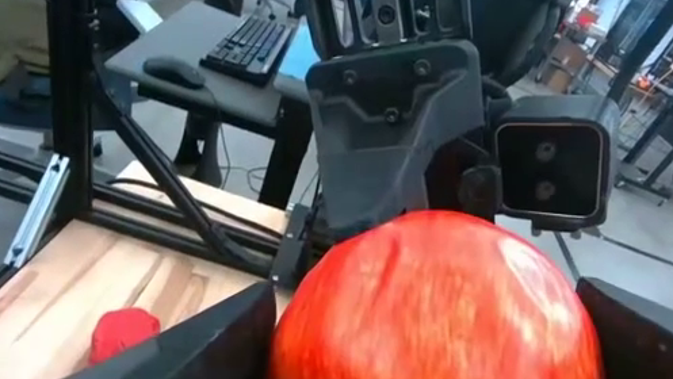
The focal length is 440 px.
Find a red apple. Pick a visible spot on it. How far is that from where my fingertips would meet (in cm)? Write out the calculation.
Where the fingertips would meet: pixel (423, 300), depth: about 10.9 cm
Red apple: pixel (435, 366), depth: about 7.7 cm
Forward = object depth - fingertip depth = 7.7 - 10.9 = -3.2 cm
Right of the fingertips: about -0.1 cm
Down from the fingertips: about 0.6 cm
Distance = sqrt(forward^2 + right^2 + down^2) = sqrt((-3.2)^2 + (-0.1)^2 + 0.6^2) = 3.3 cm
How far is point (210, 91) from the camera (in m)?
1.040
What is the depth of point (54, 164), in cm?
59.2
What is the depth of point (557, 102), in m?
0.184
